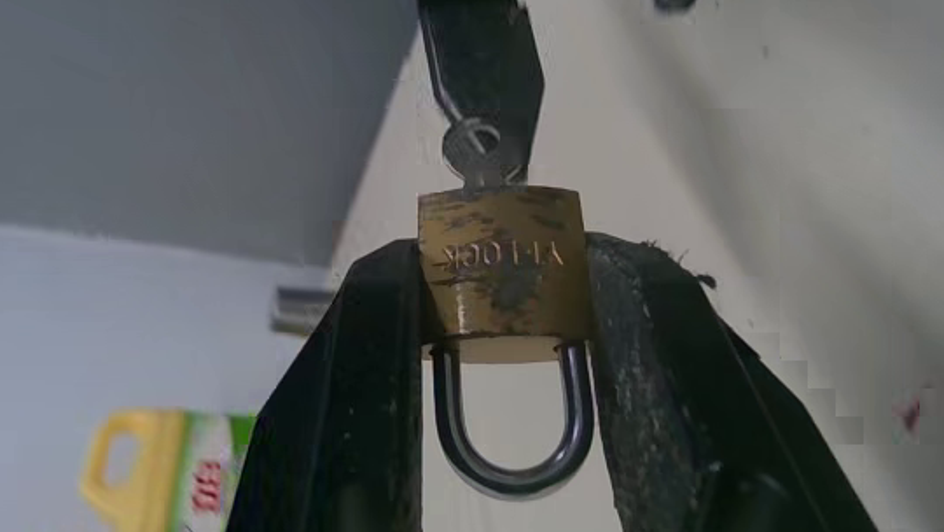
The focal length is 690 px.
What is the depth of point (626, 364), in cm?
7.6
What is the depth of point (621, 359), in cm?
7.8
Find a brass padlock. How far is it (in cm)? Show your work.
Pixel: (504, 254)
Edge pixels: (502, 185), (515, 497)
Size in the image = √((515 - 502)² + (497 - 185)²) = 312 px
Physical size ≈ 4.1 cm
Distance = focal length × physical size / size in the image = 690 × 4.1 / 312 = 9.1 cm
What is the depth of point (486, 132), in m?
0.122
